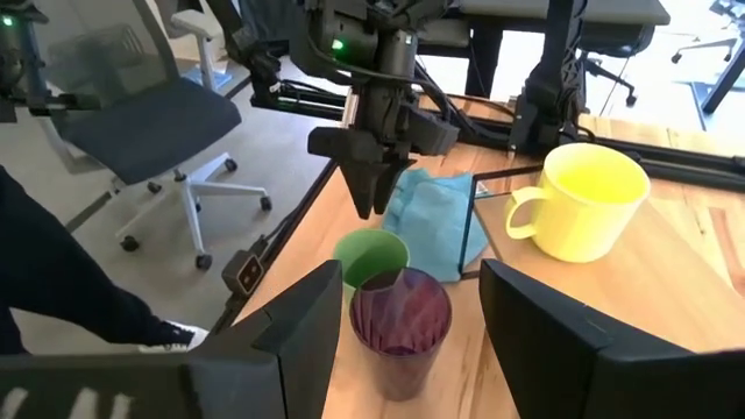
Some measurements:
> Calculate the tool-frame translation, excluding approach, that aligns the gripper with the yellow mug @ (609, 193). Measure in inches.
Aligning the claw with the yellow mug @ (609, 193) in the tool frame takes 8.3 inches right and 2.3 inches down.
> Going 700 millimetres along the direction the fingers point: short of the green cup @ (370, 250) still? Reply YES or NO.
NO
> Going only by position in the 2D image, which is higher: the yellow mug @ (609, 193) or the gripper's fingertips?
In the 2D image, the yellow mug @ (609, 193) appears higher than the gripper's fingertips.
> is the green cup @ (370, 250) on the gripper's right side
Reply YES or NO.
NO
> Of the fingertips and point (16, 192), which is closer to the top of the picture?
Point (16, 192) is closer to the top edge than the fingertips.
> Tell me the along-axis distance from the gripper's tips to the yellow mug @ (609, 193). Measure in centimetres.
The forward distance from the fingertips along the approach axis to the yellow mug @ (609, 193) is 25.3 centimetres.
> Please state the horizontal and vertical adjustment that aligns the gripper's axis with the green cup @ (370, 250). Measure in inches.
Aligning the claw with the green cup @ (370, 250) in gripper coordinates takes 0.9 inches left and 5.9 inches down.
